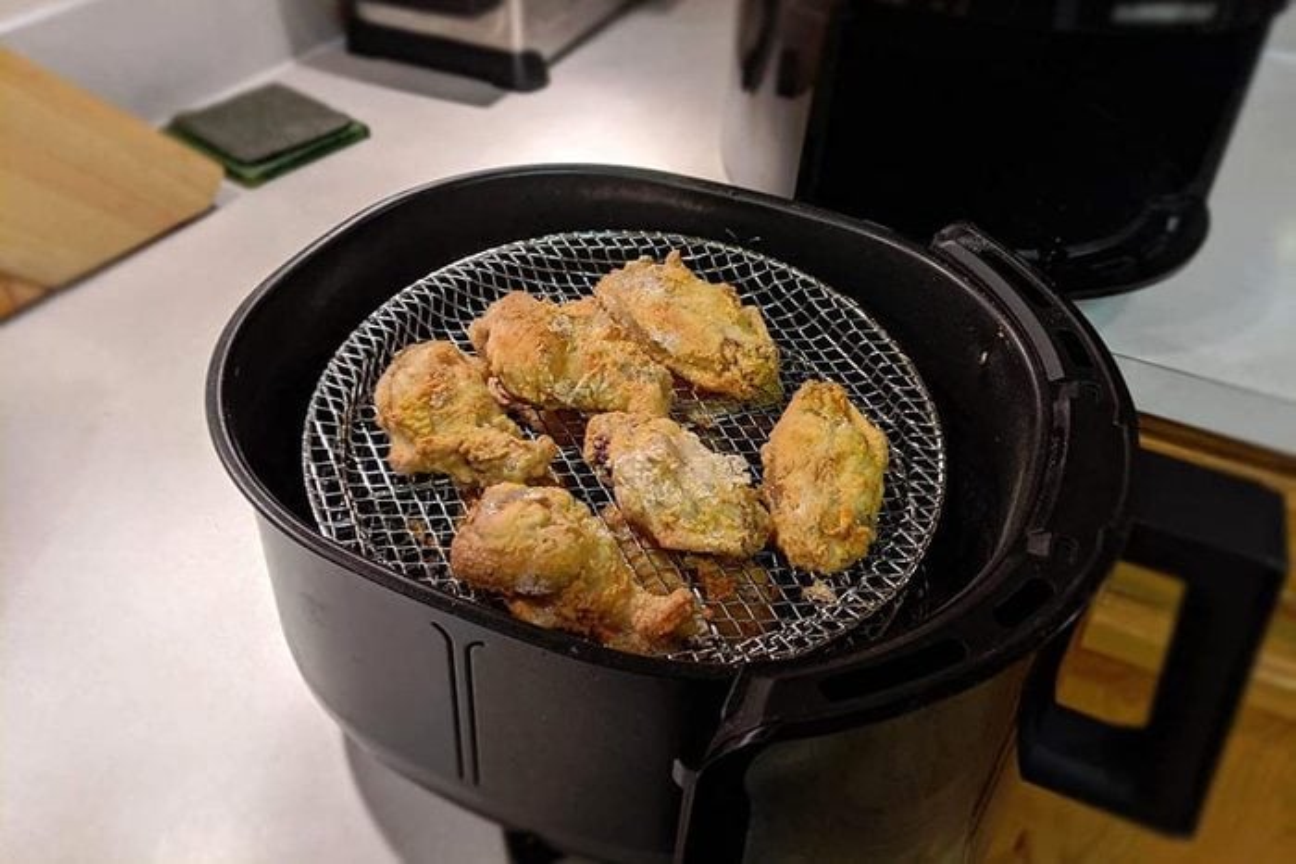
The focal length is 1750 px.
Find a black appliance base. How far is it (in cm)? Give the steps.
Location: (448, 56)
Edge pixels: (347, 34), (548, 78)
Size in pixels = sqrt((548 - 347)^2 + (78 - 34)^2) = 206 px
True size ≈ 14.9 cm
Distance = focal length * true size / size in pixels = 1750 * 14.9 / 206 = 126.6 cm
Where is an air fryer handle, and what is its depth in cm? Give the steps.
Location: (1196, 654)
Edge pixels: (1104, 809), (1237, 480)
Size in pixels = sqrt((1237 - 1104)^2 + (809 - 480)^2) = 355 px
True size ≈ 11.5 cm
Distance = focal length * true size / size in pixels = 1750 * 11.5 / 355 = 56.7 cm
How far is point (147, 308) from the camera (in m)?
1.007
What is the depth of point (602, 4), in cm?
133.9
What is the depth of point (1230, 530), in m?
0.552
